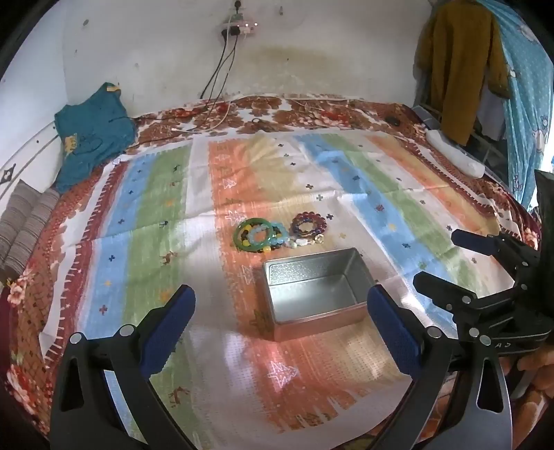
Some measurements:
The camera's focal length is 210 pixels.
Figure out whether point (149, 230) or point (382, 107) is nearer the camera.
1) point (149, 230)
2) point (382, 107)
1) point (149, 230)

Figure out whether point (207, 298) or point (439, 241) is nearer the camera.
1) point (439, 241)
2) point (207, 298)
2) point (207, 298)

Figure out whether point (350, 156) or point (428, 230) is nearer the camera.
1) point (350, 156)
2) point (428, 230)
2) point (428, 230)

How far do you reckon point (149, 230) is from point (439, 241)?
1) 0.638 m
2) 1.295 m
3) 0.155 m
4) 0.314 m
1) 0.638 m

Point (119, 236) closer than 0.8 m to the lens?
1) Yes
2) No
1) Yes

